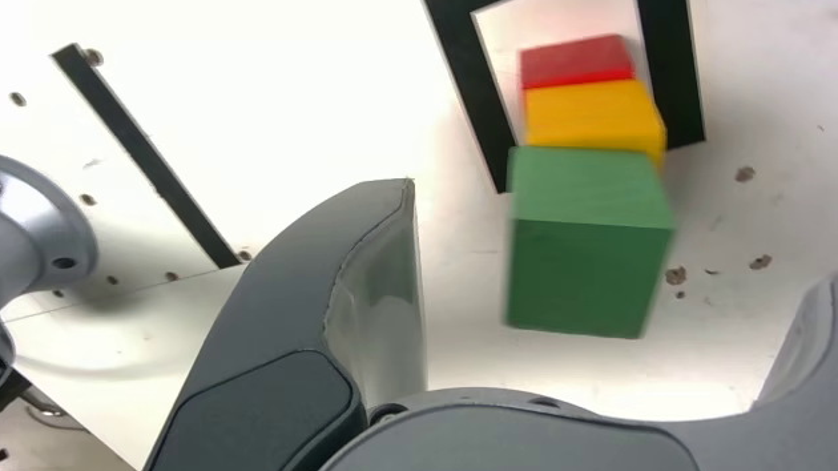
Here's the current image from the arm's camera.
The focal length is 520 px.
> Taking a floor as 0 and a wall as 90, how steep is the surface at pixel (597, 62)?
89°.
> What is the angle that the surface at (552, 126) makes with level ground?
88°.
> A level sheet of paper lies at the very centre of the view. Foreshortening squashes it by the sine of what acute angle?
52°.
